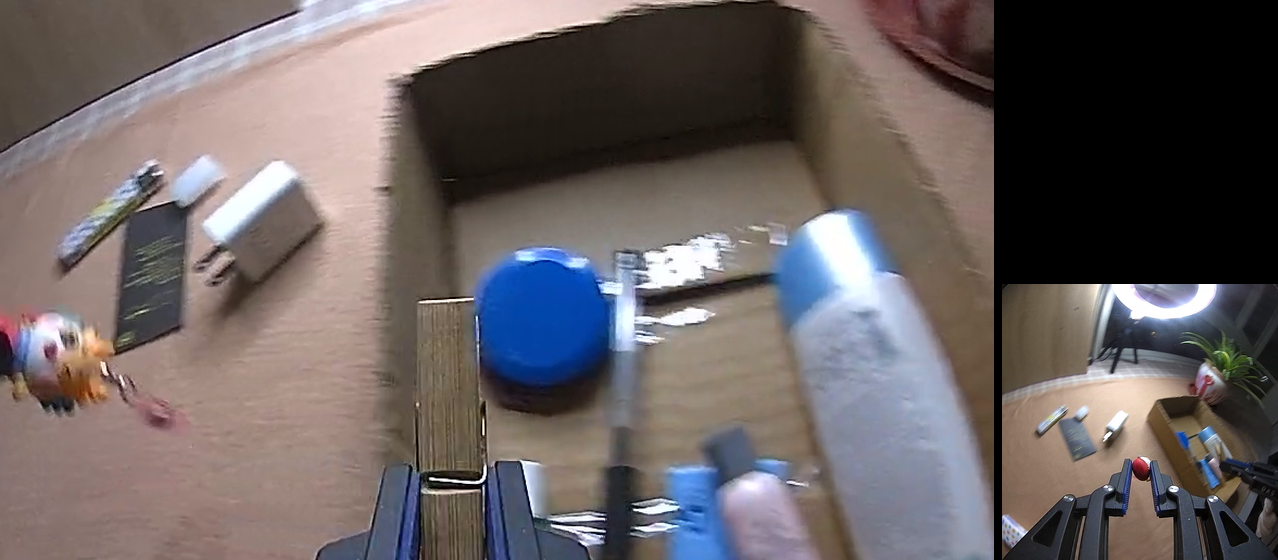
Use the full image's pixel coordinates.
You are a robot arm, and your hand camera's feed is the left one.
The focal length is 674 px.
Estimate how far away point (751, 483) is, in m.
0.17
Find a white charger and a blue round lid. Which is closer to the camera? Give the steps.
White charger: pixel (258, 226), depth: about 29.4 cm
Blue round lid: pixel (541, 324), depth: about 22.9 cm
Compare the depths: 22.9 < 29.4
Closer: blue round lid
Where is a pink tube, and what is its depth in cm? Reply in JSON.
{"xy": [775, 558], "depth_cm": 15.9}
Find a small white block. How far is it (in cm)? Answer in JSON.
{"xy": [199, 182], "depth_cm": 35.5}
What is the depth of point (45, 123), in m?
0.50
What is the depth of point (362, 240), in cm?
30.7
